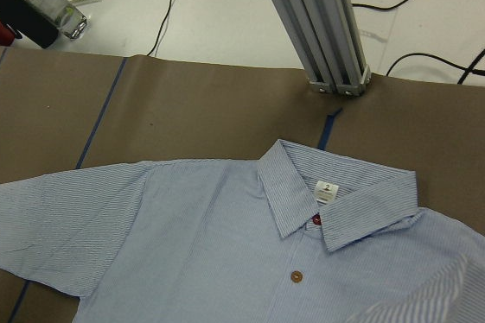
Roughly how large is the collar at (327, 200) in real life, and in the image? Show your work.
Physical size: about 16.3 cm
Endpoints: (263, 185), (402, 219)
Apparent size = sqrt((402 - 263)^2 + (219 - 185)^2) = 143 px
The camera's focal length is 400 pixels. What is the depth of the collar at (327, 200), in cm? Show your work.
Distance from the camera = focal length * physical size / apparent size = 400 * 16.3 / 143 = 45.6 cm
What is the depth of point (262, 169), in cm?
51.3
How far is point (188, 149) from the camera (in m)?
0.589
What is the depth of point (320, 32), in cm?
40.2
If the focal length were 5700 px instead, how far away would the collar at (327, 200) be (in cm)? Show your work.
Distance from the camera = focal length * physical size / apparent size = 5700 * 16.3 / 143 = 649.7 cm
